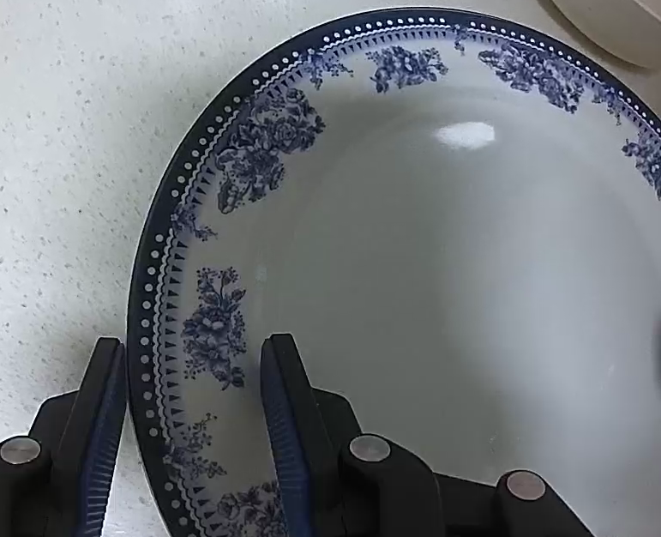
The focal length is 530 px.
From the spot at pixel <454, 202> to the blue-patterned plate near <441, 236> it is 0.012 m.
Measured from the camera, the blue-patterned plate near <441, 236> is 0.163 m away.
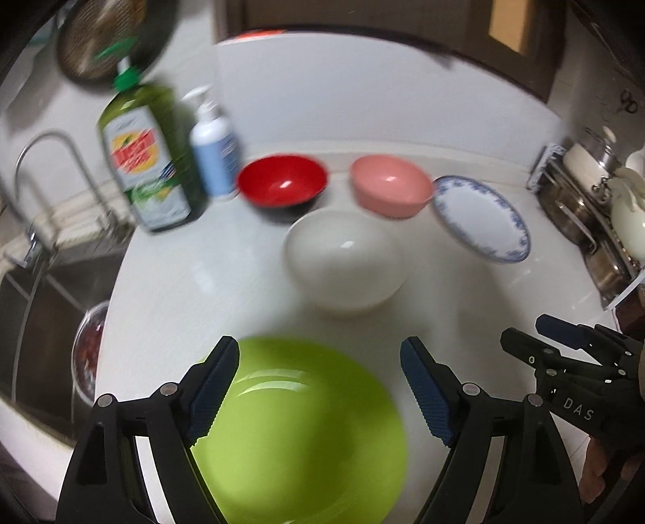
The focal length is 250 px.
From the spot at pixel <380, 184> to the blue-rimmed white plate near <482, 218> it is 0.187 m.
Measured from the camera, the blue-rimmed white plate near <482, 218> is 0.347 m away.
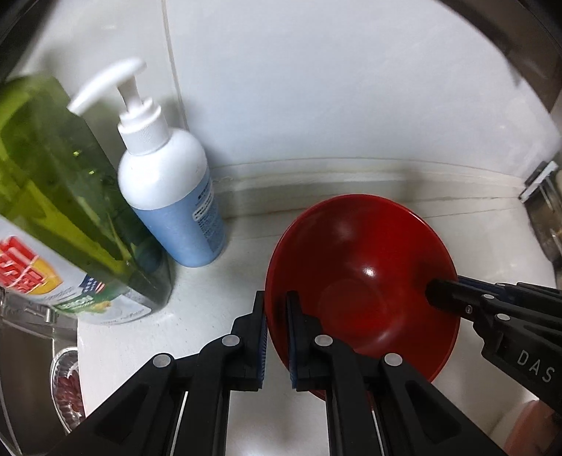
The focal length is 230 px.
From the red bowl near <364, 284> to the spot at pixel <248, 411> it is 0.137 m.
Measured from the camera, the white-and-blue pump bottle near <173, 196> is 0.109 m away.
